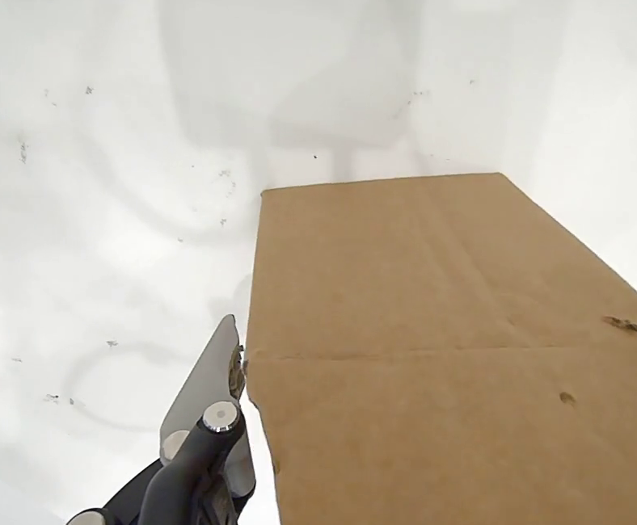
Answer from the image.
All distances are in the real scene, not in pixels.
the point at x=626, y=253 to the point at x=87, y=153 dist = 19.8 cm
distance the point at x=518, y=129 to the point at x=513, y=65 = 1.9 cm
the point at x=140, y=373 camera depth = 17.5 cm
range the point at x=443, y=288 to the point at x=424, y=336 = 1.5 cm
